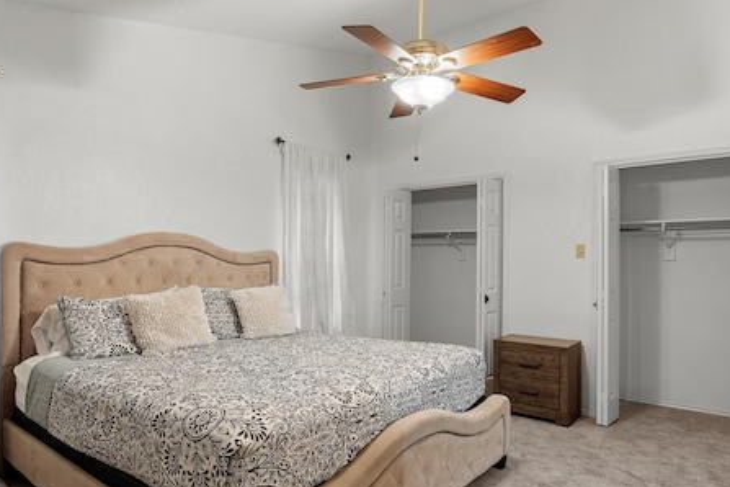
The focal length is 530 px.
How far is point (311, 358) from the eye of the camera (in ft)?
8.89

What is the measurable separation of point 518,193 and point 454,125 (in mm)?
914

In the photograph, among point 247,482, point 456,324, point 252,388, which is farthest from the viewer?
point 456,324

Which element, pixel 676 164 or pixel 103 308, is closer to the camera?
pixel 103 308

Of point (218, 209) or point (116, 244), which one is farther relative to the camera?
point (218, 209)

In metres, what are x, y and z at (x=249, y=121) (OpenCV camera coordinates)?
(-0.94, -0.99, 4.40)

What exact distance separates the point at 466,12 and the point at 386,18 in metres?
0.72

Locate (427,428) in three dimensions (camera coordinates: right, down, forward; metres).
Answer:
(0.27, 0.80, 2.24)

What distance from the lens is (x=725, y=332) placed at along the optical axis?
13.1ft

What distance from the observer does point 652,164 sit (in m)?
3.82

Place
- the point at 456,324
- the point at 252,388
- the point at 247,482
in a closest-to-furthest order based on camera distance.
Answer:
1. the point at 247,482
2. the point at 252,388
3. the point at 456,324

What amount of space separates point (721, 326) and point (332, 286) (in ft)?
10.4

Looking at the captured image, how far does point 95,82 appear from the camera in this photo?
3.51 meters

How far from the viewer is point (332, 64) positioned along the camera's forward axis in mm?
5030

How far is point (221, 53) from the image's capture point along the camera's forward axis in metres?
4.21

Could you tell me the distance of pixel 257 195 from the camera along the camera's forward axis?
4404 millimetres

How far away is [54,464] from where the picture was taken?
2.35 meters

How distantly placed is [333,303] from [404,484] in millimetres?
2895

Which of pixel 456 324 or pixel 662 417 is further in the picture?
pixel 456 324

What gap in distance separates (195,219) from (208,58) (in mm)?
1240

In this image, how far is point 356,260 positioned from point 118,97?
2.55 m

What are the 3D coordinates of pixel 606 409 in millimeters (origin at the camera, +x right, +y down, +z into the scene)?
(1760, 1208, 3780)

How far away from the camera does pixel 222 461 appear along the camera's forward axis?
5.21 ft
